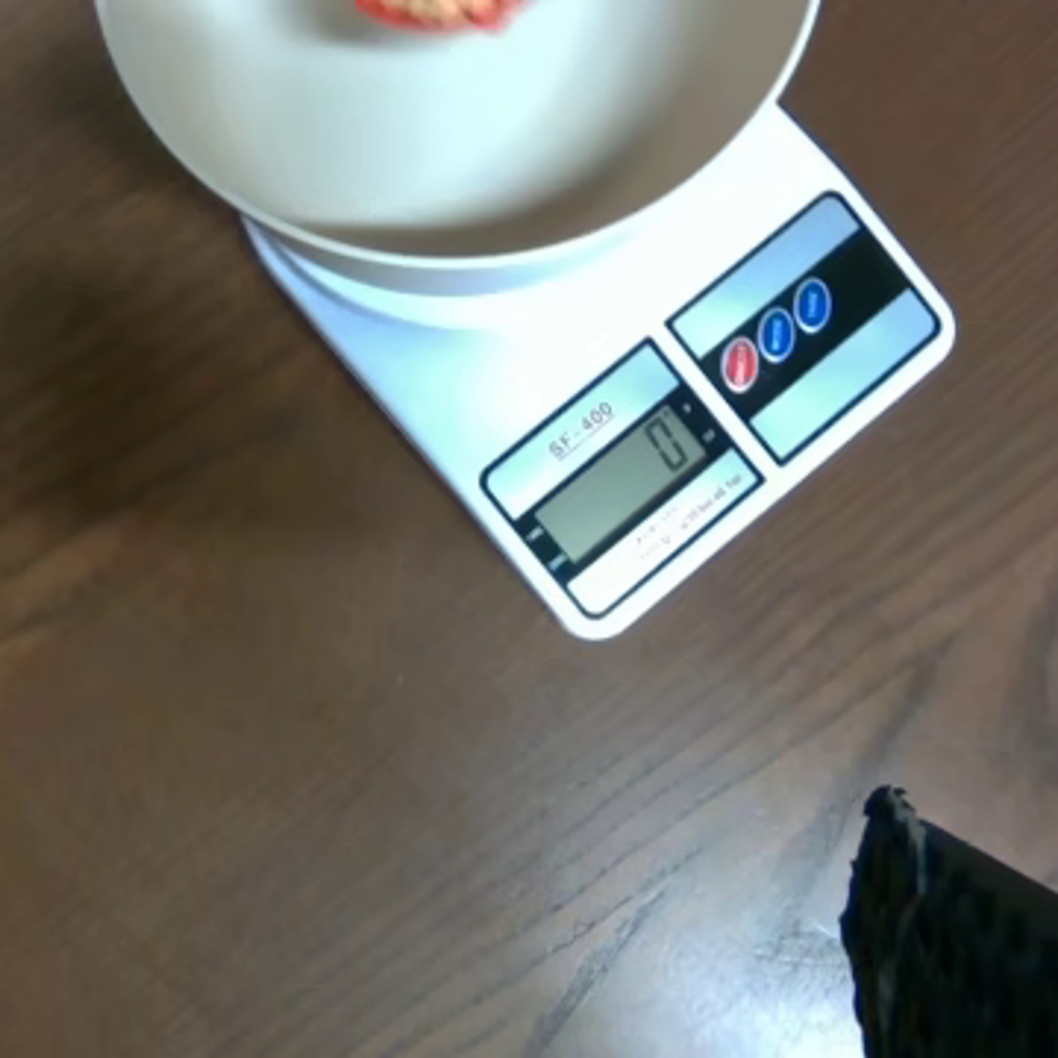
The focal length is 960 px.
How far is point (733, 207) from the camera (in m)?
0.291
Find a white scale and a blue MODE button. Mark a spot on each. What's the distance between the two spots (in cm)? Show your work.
White scale: pixel (621, 398), depth ≈ 28.7 cm
Blue MODE button: pixel (809, 295), depth ≈ 28.9 cm
Gap in the image plane ≈ 6.6 cm
Depth gap = 28.9 - 28.7 = 0.2 cm
Distance = sqrt(gap in the image plane^2 + depth gap^2) = sqrt(6.6^2 + 0.2^2) = 6.6 cm
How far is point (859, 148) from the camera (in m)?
0.312
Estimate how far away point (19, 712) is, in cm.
30.1
